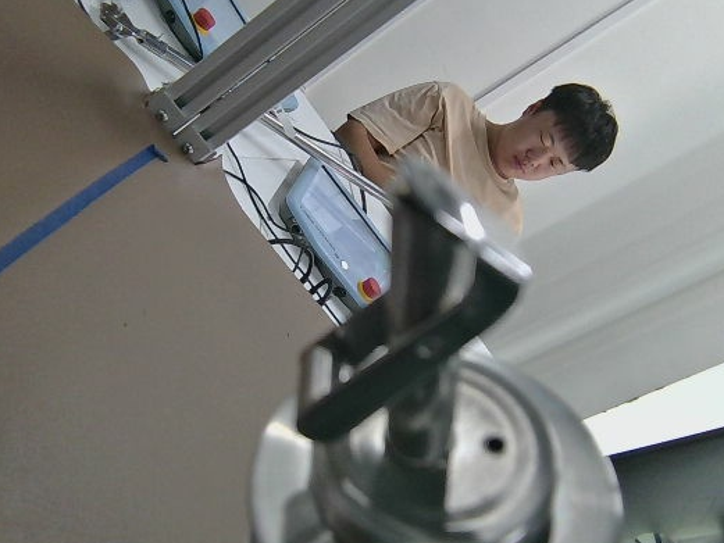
Judging from the image, how far is the point at (49, 117) from the point at (360, 499) in millimeters? Answer: 366 mm
Which object, the point at (471, 179) or the point at (360, 499), has more distance to the camera? Answer: the point at (471, 179)
From this vantage point, how far off is the point at (49, 117) in millimeters? Answer: 424 mm
From the camera, how far is the point at (356, 274) in millimeters? Answer: 928 mm
is the point at (211, 88) closer than 210 mm to the camera
Write 1 for yes and 0 for no. Answer: 0
